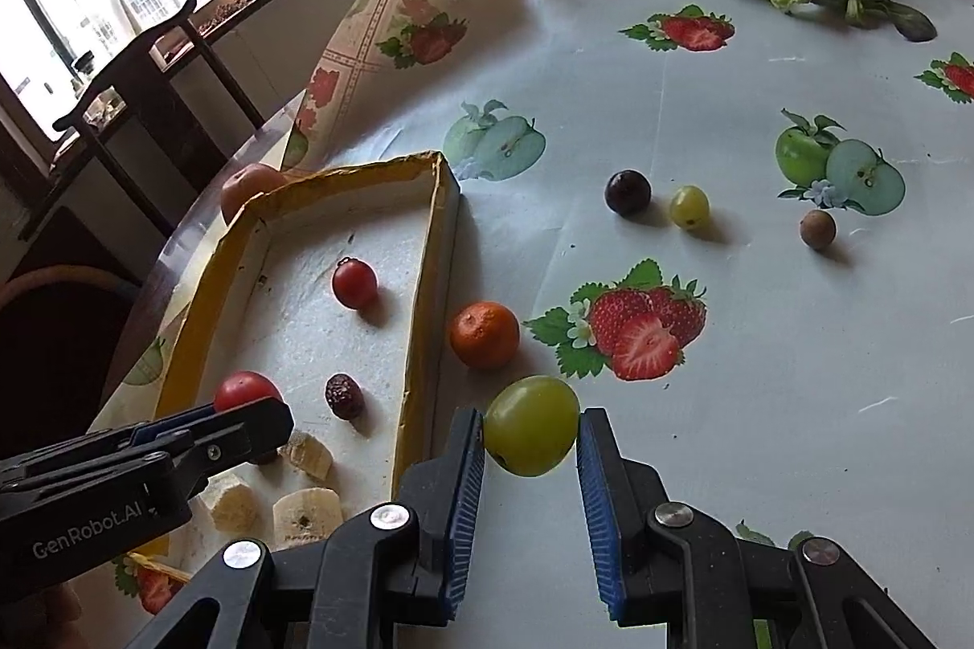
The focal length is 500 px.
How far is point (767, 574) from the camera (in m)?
0.07
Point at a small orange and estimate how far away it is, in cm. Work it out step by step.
Pixel: (484, 331)
Edges: (448, 335), (519, 335)
Apparent size = 519 − 448 = 71 px
Actual size ≈ 3.6 cm
Distance from the camera = focal length × actual size ÷ apparent size = 500 × 3.6 ÷ 71 = 25.4 cm
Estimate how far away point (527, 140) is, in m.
0.36
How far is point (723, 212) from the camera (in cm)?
27.8
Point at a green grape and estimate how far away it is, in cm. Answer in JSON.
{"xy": [529, 425], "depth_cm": 11.5}
